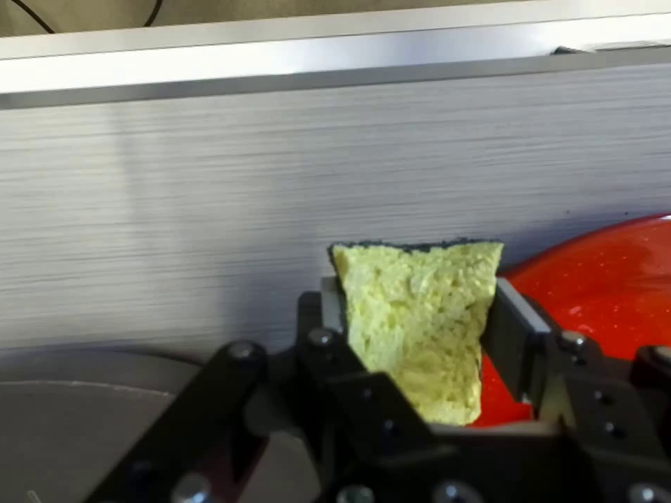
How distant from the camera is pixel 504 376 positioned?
0.149 m

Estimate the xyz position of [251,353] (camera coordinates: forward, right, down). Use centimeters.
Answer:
(11.7, -1.9, 2.4)

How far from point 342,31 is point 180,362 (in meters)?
0.791

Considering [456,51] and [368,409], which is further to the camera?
[456,51]

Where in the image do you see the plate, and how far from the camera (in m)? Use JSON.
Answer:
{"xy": [637, 294], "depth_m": 0.244}

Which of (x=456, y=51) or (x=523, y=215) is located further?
(x=456, y=51)

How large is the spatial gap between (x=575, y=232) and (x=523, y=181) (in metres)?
0.038

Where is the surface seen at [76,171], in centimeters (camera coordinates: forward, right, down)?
(20.9, -10.7, -3.3)

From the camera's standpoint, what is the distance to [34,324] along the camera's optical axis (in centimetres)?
24.0

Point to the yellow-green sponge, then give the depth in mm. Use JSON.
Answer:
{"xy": [413, 334], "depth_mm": 157}

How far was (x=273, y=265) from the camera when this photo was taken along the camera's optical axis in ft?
0.764

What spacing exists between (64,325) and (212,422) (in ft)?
0.592

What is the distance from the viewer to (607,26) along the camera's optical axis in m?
0.562

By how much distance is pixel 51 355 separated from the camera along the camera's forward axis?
0.249 metres

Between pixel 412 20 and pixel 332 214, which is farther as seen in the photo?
pixel 412 20

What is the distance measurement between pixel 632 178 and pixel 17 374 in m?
0.301

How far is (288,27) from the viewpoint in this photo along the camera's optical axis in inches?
35.77

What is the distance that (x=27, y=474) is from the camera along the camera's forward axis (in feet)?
0.920

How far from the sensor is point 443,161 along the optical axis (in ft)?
0.709
